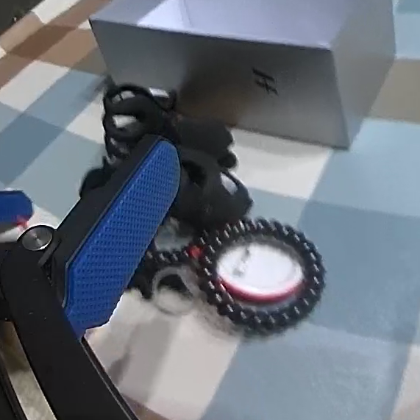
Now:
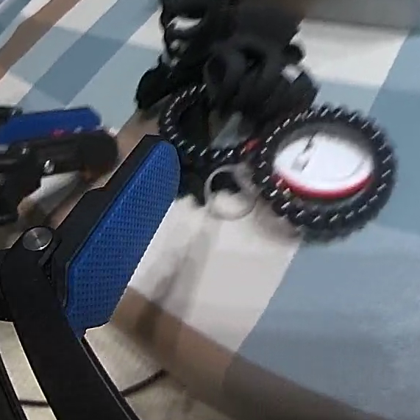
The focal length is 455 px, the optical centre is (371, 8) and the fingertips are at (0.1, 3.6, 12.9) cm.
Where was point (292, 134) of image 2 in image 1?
[230, 244]
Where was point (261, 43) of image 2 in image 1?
[200, 158]
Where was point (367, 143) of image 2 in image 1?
[297, 253]
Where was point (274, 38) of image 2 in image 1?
[212, 153]
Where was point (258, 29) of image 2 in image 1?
[197, 144]
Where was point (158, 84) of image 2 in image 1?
[101, 183]
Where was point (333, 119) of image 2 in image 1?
[266, 232]
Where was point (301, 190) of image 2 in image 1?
[241, 293]
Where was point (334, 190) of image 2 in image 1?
[269, 294]
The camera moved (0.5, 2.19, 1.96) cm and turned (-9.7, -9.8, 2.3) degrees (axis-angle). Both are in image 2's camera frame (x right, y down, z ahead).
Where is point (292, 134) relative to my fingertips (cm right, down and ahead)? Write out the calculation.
In image 1: (230, 244)
Lens distortion: too large to triangulate
Depth by eye ≈ 16.1 cm
Right of the camera ≈ -2.9 cm
Down from the camera ≈ 4.6 cm
From the fingertips = (right, down, depth) - fingertips = (-2.9, 4.6, 16.1) - (0.1, 3.6, 12.9) = (-3.0, 1.0, 3.2) cm
If I closed now, would that point be between the fingertips? no
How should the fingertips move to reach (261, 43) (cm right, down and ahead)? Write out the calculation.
In image 1: (200, 158)
Lens distortion: too large to triangulate
Depth by eye ≈ 19.0 cm
Right of the camera = (x - centre x) × depth / focal length = (261 - 371) × 19.0 / 455 = -4.6 cm
Down from the camera = (y - centre y) × depth / focal length = (43 - 8) × 19.0 / 455 = 1.5 cm
From the fingertips = (right, down, depth) - fingertips = (-4.6, 1.5, 19.0) - (0.1, 3.6, 12.9) = (-4.7, -2.1, 6.1) cm
If I closed now, would that point be between the fingertips? no
